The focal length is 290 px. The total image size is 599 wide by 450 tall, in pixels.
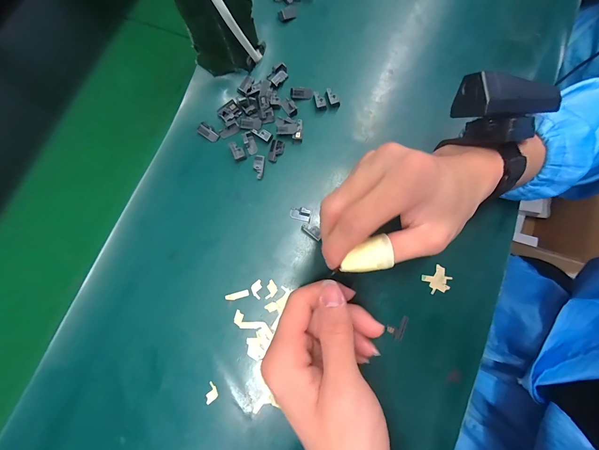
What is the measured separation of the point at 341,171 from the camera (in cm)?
29.8

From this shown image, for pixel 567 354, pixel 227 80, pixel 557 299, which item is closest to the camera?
pixel 567 354

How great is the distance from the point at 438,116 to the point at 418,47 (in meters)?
0.083

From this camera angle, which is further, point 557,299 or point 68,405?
point 557,299

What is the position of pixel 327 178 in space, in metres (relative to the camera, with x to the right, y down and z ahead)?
(0.029, -0.048, 0.295)

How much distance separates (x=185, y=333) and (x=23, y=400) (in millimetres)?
143

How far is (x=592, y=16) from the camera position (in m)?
0.472

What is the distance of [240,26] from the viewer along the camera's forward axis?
10.56 inches

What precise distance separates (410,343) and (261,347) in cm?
13.4

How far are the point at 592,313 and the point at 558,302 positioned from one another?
15.7cm

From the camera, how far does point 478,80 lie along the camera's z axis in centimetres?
19.8

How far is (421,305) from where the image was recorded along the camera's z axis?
267 millimetres

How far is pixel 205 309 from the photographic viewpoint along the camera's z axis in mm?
267

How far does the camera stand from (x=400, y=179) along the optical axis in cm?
16.4

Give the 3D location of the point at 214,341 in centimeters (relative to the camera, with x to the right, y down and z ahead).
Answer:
(-7.7, 10.5, 26.2)

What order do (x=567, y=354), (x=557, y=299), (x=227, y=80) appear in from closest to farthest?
(x=567, y=354)
(x=227, y=80)
(x=557, y=299)

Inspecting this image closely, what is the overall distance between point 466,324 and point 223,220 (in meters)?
0.248

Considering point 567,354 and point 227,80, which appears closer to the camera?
point 567,354

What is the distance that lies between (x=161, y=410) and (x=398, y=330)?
0.222 m

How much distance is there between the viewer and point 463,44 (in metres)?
0.323

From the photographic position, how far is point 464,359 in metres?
0.261

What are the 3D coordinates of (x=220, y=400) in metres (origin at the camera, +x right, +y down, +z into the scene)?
(-0.069, 0.154, 0.254)

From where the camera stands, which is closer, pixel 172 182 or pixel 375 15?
pixel 172 182
